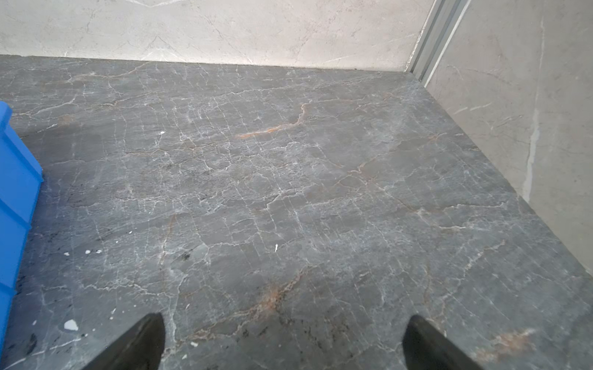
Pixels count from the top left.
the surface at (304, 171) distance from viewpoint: 25.0 centimeters.
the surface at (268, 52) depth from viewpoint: 40.7 centimeters.
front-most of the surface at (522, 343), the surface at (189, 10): The surface at (522, 343).
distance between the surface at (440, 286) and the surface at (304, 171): 14.3 centimeters.
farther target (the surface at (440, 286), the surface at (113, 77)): The surface at (113, 77).
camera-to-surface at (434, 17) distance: 41.1 centimeters.
